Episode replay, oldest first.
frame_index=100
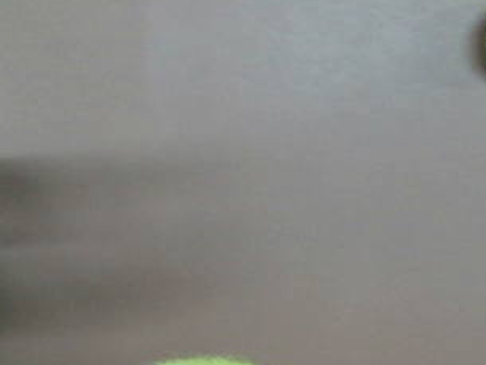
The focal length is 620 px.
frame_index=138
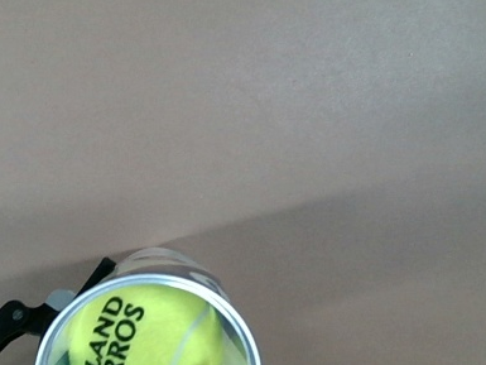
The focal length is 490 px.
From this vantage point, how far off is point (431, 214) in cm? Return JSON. {"value_cm": 38.2}
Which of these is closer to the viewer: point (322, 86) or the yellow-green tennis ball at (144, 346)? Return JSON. {"value": "yellow-green tennis ball at (144, 346)"}
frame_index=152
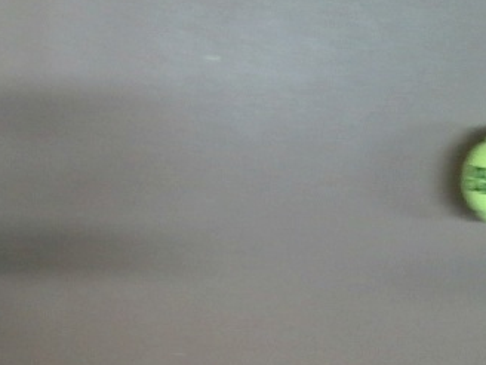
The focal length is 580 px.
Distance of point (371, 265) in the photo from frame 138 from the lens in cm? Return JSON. {"value_cm": 38.0}
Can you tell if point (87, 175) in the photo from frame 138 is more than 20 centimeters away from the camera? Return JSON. {"value": true}
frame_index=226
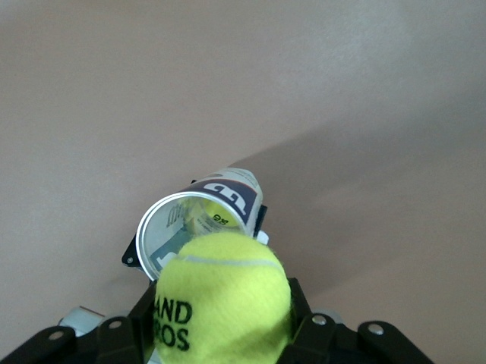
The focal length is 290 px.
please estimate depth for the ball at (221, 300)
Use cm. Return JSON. {"value_cm": 10.7}
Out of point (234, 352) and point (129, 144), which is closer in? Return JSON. {"value": "point (234, 352)"}
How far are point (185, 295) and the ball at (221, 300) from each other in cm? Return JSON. {"value_cm": 1.5}
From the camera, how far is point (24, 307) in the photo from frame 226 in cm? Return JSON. {"value_cm": 43.5}
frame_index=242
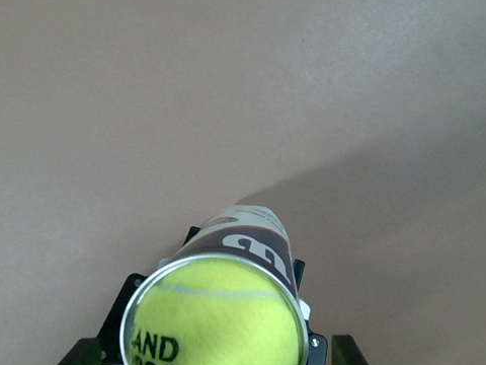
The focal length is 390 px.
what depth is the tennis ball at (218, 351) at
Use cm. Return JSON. {"value_cm": 13.6}
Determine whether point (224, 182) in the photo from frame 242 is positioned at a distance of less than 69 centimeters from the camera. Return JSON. {"value": true}
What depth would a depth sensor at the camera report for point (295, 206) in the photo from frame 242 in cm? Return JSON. {"value_cm": 35.5}
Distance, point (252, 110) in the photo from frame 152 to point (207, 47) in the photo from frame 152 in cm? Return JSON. {"value_cm": 5.2}
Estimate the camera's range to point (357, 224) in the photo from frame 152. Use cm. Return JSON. {"value_cm": 42.9}
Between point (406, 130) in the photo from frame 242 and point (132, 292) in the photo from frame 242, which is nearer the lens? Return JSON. {"value": "point (132, 292) in the photo from frame 242"}
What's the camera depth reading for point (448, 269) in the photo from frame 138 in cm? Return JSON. {"value_cm": 38.7}
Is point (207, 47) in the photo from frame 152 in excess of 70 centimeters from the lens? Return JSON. {"value": false}
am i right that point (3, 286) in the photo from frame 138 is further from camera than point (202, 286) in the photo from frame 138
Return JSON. {"value": true}
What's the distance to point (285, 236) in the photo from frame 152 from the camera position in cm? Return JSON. {"value_cm": 42.2}
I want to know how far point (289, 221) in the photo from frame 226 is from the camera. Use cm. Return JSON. {"value_cm": 39.7}
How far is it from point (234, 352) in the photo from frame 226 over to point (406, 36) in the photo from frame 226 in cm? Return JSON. {"value_cm": 39.8}
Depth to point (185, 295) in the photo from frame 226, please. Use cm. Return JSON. {"value_cm": 11.1}
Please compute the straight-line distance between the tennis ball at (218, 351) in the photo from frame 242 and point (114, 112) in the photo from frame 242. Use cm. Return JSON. {"value_cm": 27.1}
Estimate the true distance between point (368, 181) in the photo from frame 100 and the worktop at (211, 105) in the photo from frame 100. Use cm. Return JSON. {"value_cm": 15.7}
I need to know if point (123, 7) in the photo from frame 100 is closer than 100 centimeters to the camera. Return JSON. {"value": true}
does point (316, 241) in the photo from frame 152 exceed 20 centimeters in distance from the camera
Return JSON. {"value": true}
